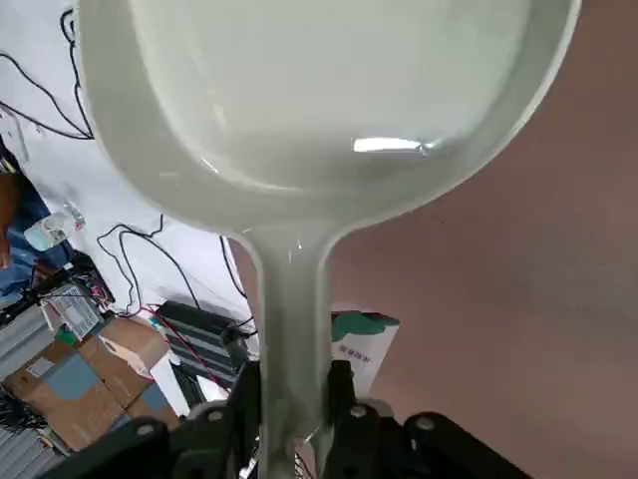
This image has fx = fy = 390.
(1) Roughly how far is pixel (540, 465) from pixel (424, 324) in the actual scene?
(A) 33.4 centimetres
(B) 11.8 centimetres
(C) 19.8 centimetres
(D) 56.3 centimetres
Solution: (A) 33.4 centimetres
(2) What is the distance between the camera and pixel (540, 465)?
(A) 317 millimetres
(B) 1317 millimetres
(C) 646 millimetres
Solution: (C) 646 millimetres
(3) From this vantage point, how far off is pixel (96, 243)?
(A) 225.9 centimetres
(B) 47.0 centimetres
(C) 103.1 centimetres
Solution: (C) 103.1 centimetres
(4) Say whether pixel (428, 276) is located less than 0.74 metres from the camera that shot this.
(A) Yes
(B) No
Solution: (A) Yes
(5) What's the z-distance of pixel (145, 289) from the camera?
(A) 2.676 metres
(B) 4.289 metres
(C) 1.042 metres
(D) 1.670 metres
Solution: (C) 1.042 metres
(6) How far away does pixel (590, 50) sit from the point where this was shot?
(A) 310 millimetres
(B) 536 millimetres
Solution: (A) 310 millimetres
